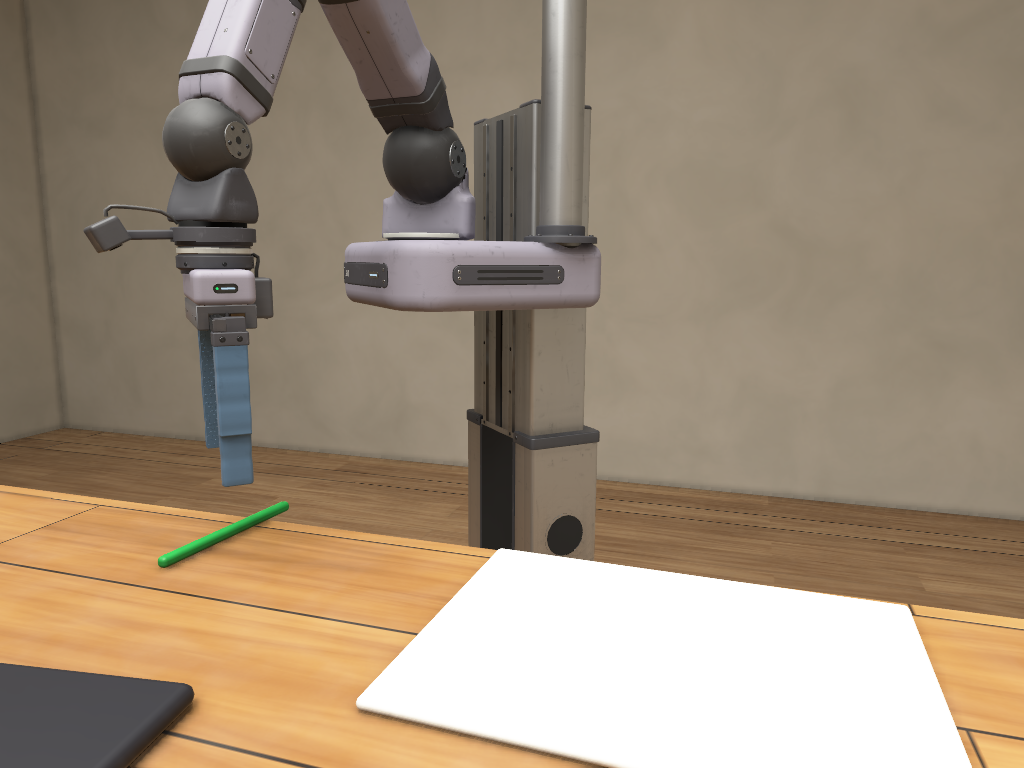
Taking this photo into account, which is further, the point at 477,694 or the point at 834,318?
the point at 834,318

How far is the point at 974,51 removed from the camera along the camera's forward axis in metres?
2.691

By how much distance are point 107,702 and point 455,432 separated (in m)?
3.161

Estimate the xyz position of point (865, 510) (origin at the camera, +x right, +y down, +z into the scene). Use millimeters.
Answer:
(1433, 513, 2992)

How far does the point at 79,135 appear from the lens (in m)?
3.963

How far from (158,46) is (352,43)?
140.35 inches

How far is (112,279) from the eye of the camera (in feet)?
13.280

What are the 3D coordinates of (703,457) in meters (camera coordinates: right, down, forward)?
(0.836, 0.321, 3.221)

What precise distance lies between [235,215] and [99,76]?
4042mm

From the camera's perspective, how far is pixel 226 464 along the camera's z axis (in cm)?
60.8

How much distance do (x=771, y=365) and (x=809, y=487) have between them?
1.775ft

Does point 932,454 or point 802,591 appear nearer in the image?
point 802,591

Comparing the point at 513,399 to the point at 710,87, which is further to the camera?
the point at 710,87

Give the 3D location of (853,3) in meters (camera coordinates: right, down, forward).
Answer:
(1.287, -1.434, 2.782)

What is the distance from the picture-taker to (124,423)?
4.182m

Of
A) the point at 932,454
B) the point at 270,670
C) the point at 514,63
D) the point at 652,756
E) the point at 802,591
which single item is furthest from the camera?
the point at 514,63

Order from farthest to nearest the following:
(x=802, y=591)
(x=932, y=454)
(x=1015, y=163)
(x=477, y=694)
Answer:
1. (x=932, y=454)
2. (x=1015, y=163)
3. (x=802, y=591)
4. (x=477, y=694)

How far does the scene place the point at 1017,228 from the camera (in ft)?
8.977

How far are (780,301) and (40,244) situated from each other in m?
3.906

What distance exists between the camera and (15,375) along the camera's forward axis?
4.014 metres

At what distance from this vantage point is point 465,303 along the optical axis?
2.726 feet

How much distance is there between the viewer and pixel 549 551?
101.9cm

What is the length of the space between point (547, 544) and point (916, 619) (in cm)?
54.2
